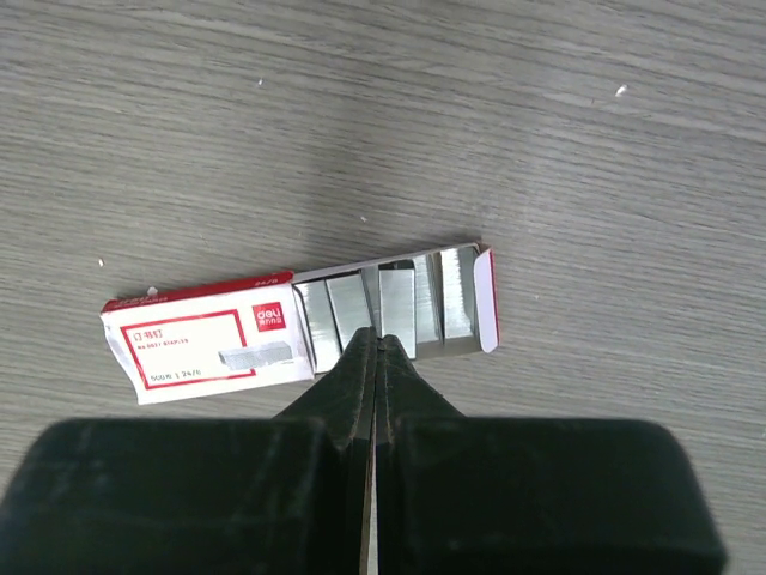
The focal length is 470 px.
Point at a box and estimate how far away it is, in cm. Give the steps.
Location: (278, 328)
Endpoints: (114, 353), (495, 295)
Apparent size = √((495 − 114)² + (353 − 295)²) = 385 px
Real size ≈ 13.5 cm
Depth = focal length × real size / apparent size = 470 × 13.5 / 385 = 16.5 cm
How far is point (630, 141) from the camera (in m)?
0.15
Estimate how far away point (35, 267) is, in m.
0.17
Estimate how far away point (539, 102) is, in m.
0.15
